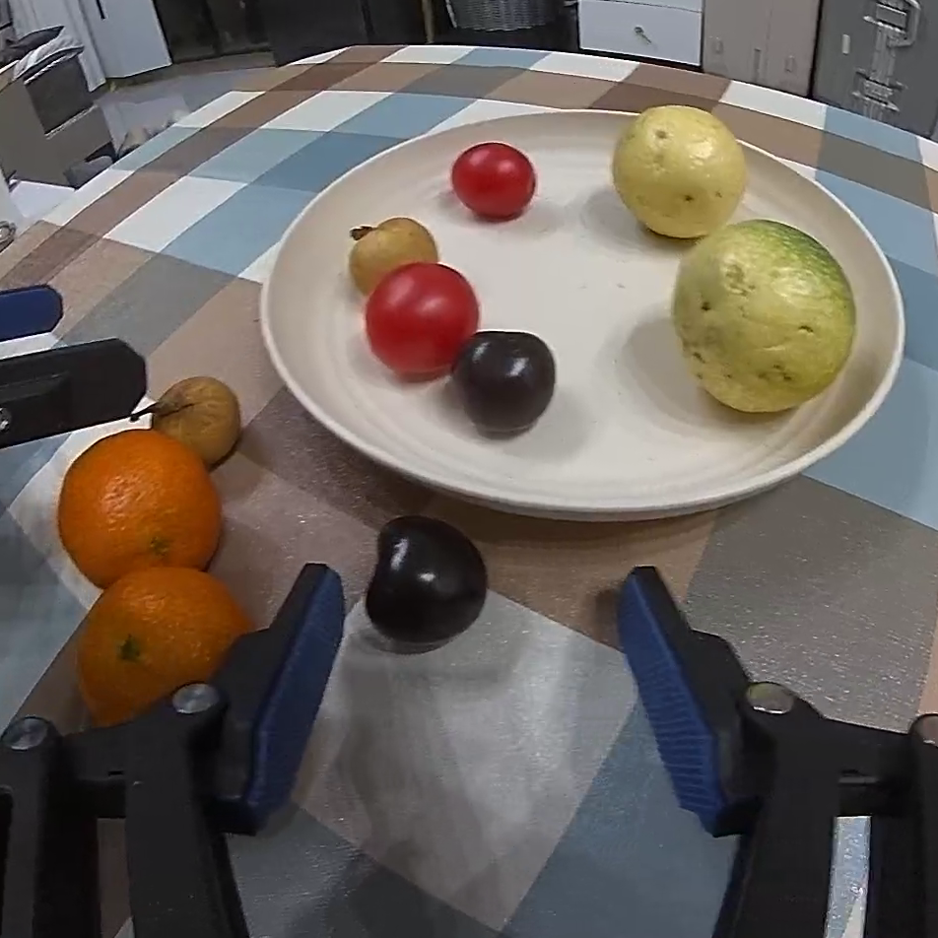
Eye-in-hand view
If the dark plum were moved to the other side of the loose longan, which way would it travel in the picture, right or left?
Left.
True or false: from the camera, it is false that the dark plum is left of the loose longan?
True.
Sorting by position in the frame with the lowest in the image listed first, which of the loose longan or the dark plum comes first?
The dark plum.
